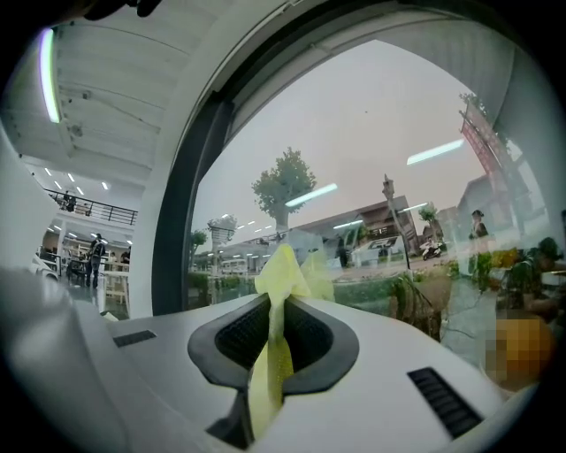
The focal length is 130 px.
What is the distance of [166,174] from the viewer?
1.204 metres

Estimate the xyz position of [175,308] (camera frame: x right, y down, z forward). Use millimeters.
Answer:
(-413, 318, 395)

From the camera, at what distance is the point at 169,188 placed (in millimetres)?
485

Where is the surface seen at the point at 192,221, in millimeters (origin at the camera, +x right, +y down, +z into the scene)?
(-401, -26, 541)

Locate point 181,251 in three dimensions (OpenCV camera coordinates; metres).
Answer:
(-0.413, 0.101, 0.478)

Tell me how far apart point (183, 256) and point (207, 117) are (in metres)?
0.919

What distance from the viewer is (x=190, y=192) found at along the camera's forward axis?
560 mm

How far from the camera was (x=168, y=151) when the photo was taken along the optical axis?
4.101 feet

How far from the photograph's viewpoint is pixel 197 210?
0.564 meters

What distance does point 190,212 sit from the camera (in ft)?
1.783

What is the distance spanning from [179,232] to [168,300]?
0.280 m

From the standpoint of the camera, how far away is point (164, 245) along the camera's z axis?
432mm

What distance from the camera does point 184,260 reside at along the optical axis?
47.7cm

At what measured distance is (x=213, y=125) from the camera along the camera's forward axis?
72.2 cm
